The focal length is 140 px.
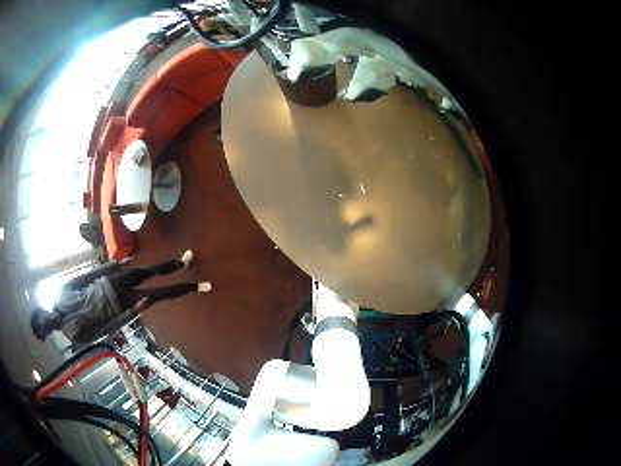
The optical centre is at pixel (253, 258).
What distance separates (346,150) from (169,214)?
5.799 ft

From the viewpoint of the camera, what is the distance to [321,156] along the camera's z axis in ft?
0.728

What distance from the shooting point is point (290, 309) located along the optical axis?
119.8 centimetres

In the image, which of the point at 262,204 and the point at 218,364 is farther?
the point at 218,364

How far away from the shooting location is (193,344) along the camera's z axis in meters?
2.156

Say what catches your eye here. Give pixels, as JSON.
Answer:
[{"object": "curved sofa", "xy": [165, 98]}]

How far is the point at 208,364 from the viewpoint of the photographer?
2170mm

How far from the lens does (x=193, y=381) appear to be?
2.453m

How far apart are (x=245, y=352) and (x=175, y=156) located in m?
2.450

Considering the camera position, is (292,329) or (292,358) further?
(292,358)

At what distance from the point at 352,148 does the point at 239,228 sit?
104.3 centimetres

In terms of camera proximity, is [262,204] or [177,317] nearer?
[262,204]

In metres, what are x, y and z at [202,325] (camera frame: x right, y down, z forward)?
(-0.670, 0.911, 1.821)

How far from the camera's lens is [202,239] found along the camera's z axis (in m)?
1.396

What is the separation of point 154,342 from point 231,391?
260.8cm

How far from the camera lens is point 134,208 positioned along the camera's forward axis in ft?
3.162

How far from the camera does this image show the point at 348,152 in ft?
0.648

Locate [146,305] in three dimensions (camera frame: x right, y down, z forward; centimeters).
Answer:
(-81.7, 36.7, 94.2)
